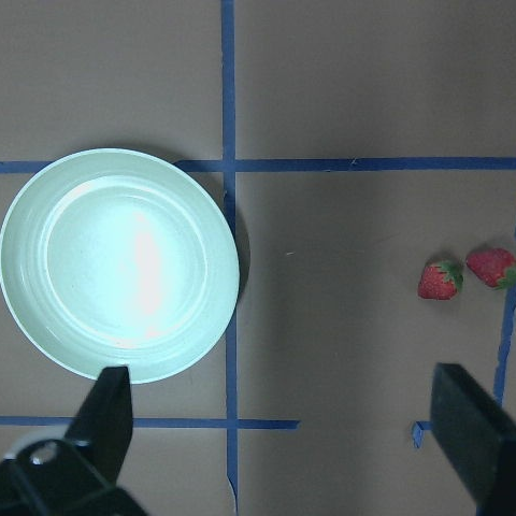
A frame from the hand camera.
| the plate located at (119, 257) left or right of hand | left |
| range to the plate located at (119, 257) | 422 millimetres |
| the strawberry located at (442, 276) left or right of hand | right |
| lens-to-strawberry located at (442, 276) distance | 392 millimetres |
